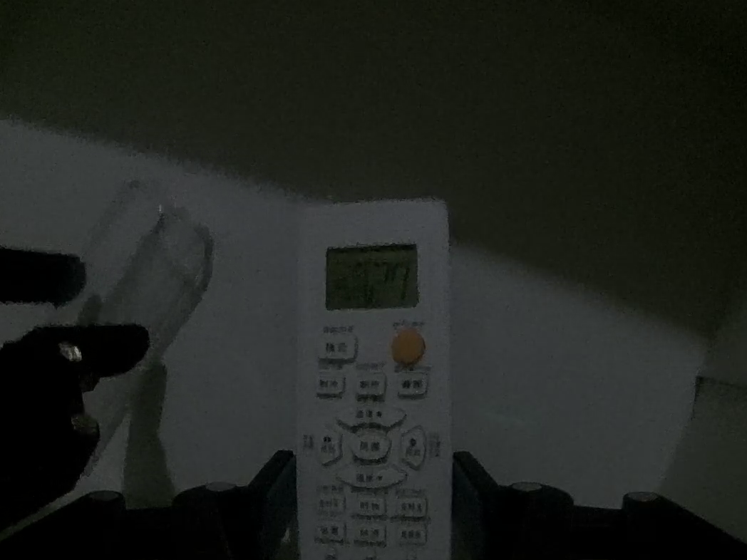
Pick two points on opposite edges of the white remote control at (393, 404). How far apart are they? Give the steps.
True span ~ 3.5 cm
Edge pixels: (297, 404), (449, 404)
Apparent span = 449 - 297 = 152 px
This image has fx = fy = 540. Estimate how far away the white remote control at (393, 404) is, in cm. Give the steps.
Depth = focal length * true span / apparent span = 540 * 3.5 / 152 = 12.4 cm
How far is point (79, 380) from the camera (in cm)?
11.1
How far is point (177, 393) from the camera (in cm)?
16.9
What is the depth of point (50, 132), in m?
0.176
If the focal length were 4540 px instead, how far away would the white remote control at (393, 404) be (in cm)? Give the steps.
Depth = focal length * true span / apparent span = 4540 * 3.5 / 152 = 104.5 cm
